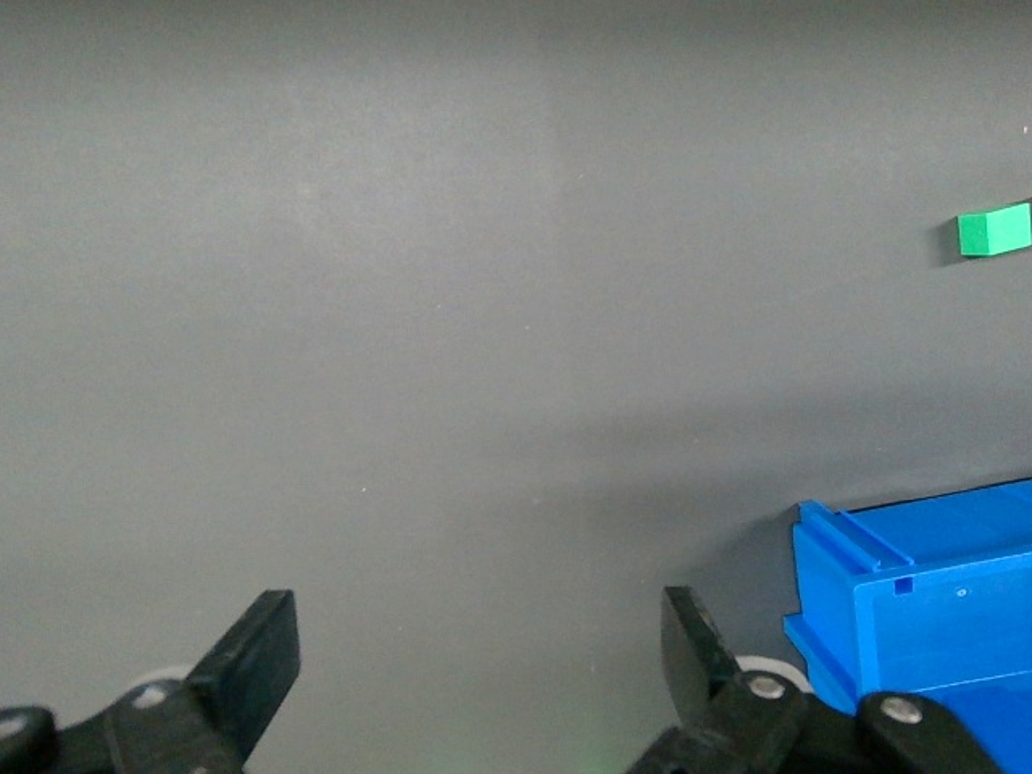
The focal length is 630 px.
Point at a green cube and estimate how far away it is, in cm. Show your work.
Location: (997, 231)
Edges: (991, 211), (1000, 255)
Apparent span = √((1000 − 991)² + (255 − 211)²) = 45 px
Actual span ≈ 3.7 cm
Distance from the camera = focal length × actual span ÷ apparent span = 630 × 3.7 ÷ 45 = 51.8 cm
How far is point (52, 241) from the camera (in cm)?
53.1
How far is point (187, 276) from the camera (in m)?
0.538
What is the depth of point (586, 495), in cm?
58.3
